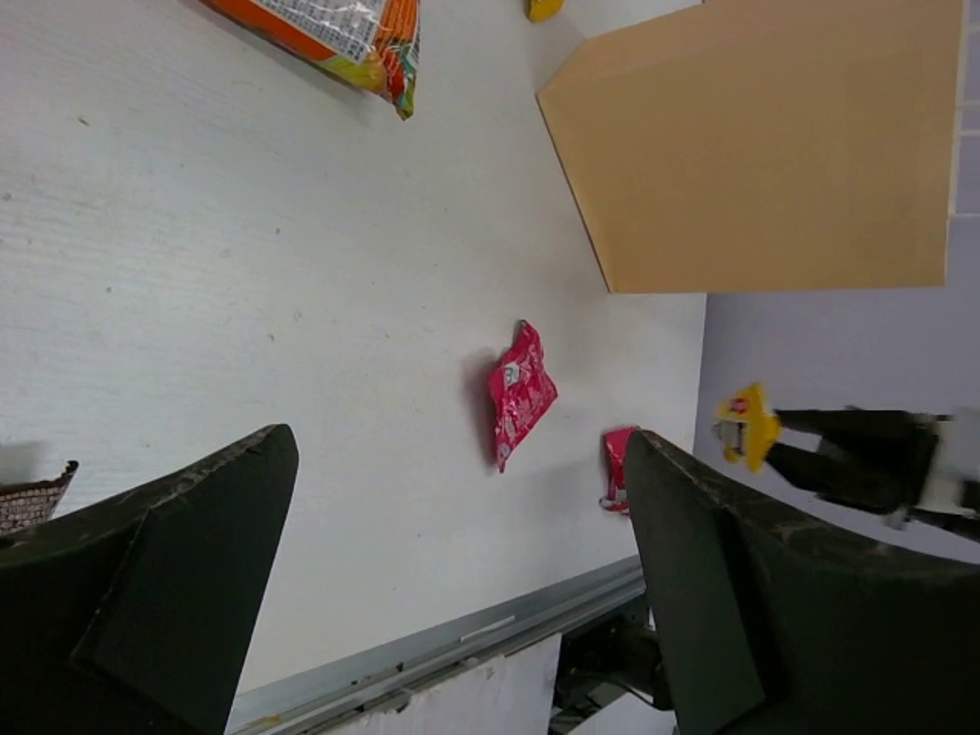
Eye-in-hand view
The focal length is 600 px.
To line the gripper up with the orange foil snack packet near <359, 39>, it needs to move 56 mm to the left.
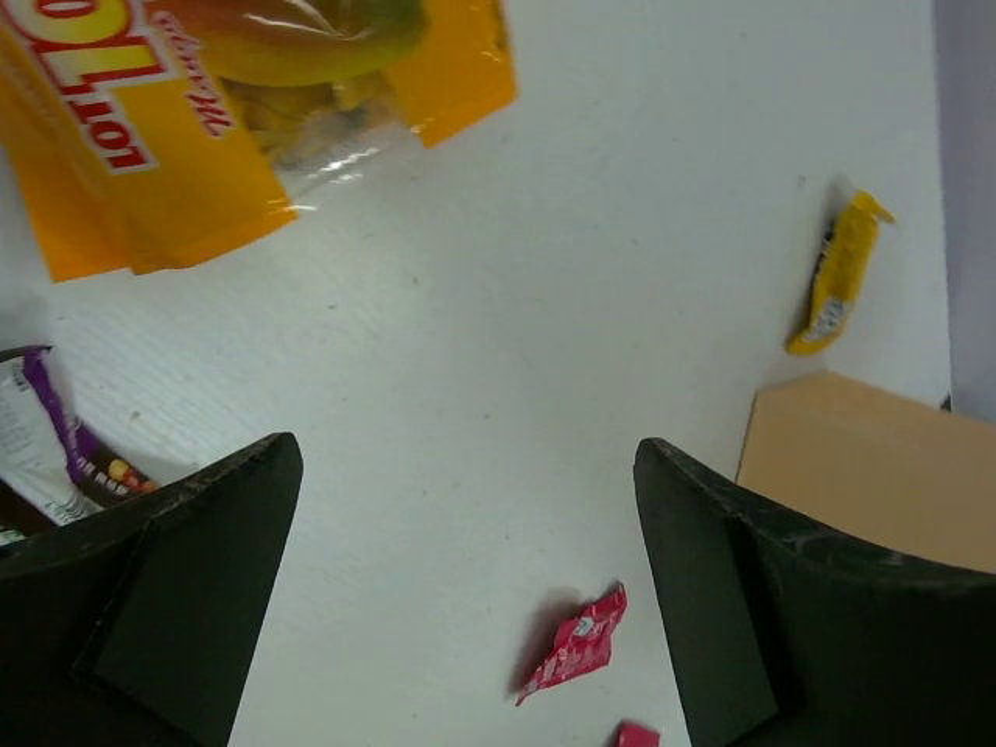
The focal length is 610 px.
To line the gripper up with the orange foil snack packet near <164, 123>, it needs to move 83 mm to the left.
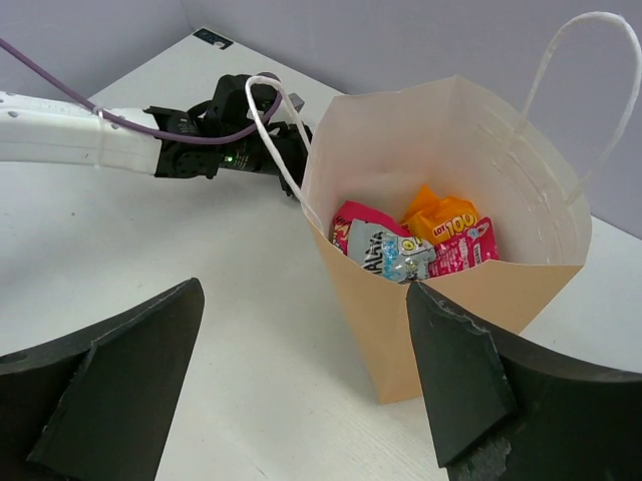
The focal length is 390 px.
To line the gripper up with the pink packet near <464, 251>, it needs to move 147 mm to the right.
